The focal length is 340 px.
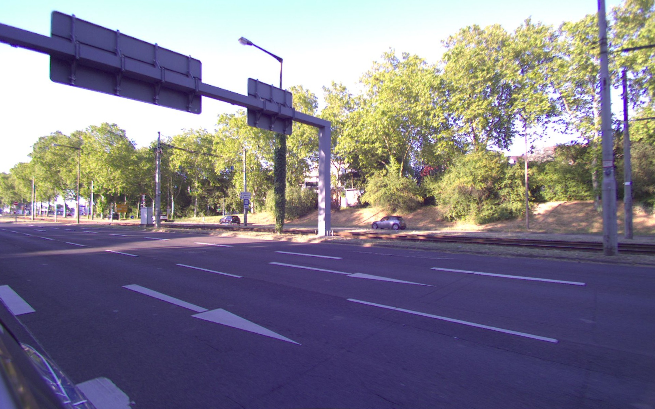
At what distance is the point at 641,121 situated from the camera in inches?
1090

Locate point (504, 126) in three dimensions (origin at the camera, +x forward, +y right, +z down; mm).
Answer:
(38169, 20433, -8392)

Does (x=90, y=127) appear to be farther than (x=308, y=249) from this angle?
Yes

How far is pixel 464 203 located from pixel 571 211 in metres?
10.5

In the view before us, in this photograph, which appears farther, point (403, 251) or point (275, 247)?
point (275, 247)

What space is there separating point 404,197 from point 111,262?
3611cm

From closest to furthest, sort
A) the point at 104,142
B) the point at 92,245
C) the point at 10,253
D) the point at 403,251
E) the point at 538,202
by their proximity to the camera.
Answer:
1. the point at 403,251
2. the point at 10,253
3. the point at 92,245
4. the point at 538,202
5. the point at 104,142

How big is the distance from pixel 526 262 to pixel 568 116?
32700mm

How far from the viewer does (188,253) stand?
427 inches

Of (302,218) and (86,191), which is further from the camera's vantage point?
(86,191)

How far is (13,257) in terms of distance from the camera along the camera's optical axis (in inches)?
413

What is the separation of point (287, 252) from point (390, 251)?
11.0ft

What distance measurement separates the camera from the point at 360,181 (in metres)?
54.1

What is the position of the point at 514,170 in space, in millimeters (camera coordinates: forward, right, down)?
(35076, 19837, -3314)

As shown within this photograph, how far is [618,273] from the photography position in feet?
22.4

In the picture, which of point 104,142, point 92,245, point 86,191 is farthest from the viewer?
point 86,191

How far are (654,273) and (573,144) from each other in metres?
36.6

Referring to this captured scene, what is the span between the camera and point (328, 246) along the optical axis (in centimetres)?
1255

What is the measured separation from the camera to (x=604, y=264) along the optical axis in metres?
7.78

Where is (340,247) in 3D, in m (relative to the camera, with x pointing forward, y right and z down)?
(12.09, 0.66, 1.55)

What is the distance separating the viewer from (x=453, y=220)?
36835 mm

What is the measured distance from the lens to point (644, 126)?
1243 inches

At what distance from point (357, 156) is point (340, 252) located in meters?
42.8
